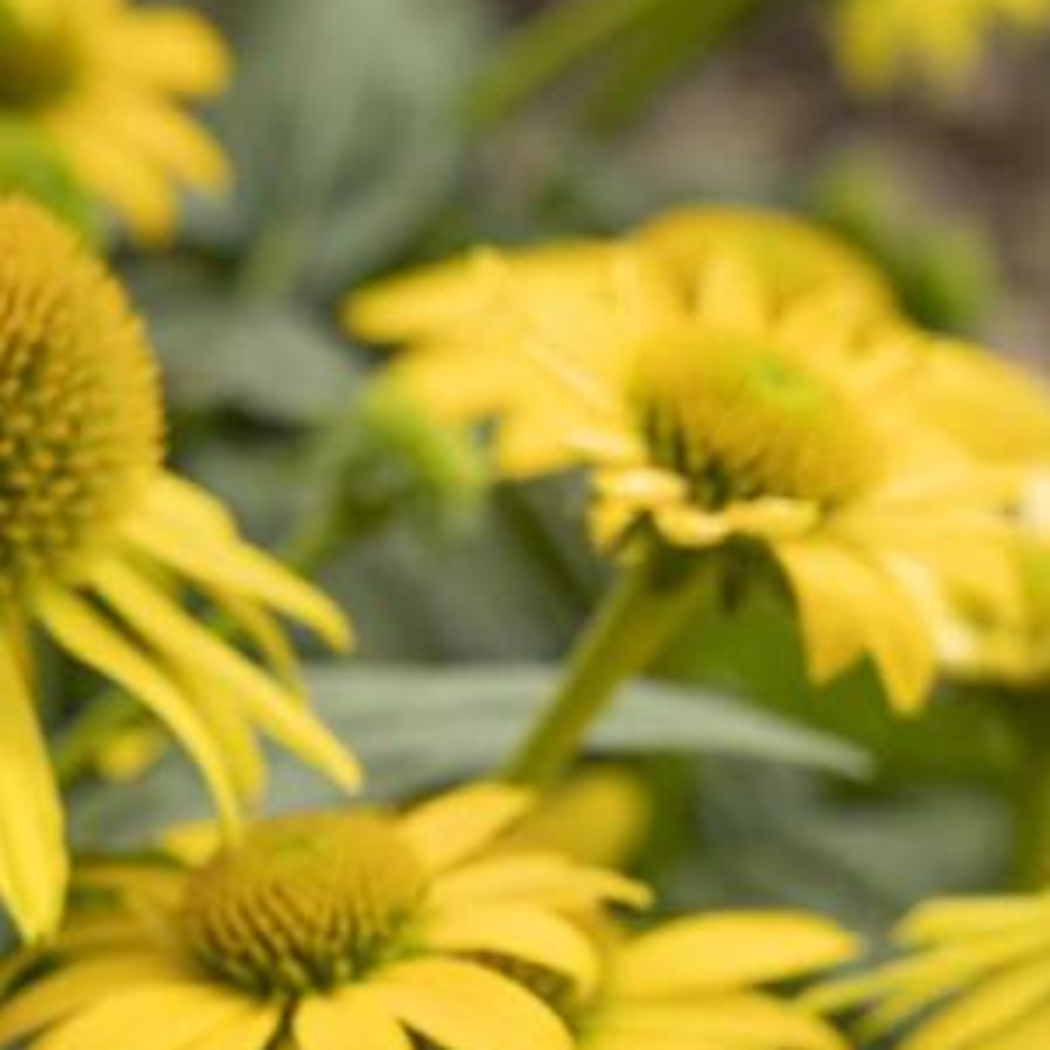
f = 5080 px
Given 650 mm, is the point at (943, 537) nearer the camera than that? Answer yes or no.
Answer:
yes
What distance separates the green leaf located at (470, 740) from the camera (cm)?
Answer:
49.6 cm
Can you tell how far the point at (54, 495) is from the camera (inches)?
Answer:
17.9 in
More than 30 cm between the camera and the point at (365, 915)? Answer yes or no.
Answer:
yes
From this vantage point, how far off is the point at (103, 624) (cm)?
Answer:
45.6 cm
